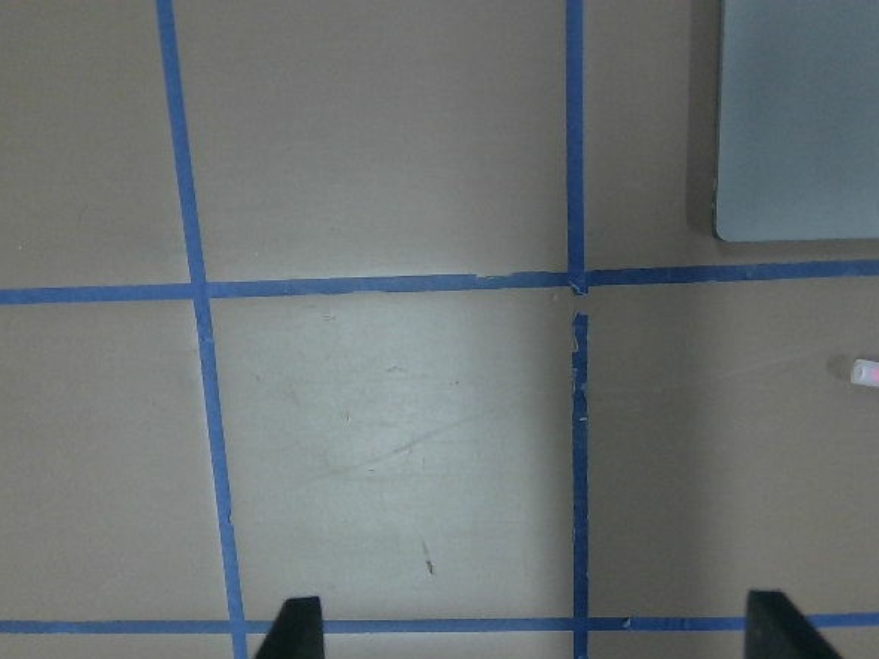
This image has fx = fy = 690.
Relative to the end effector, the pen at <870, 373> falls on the right.
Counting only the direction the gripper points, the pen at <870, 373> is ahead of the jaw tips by 27.2 cm.
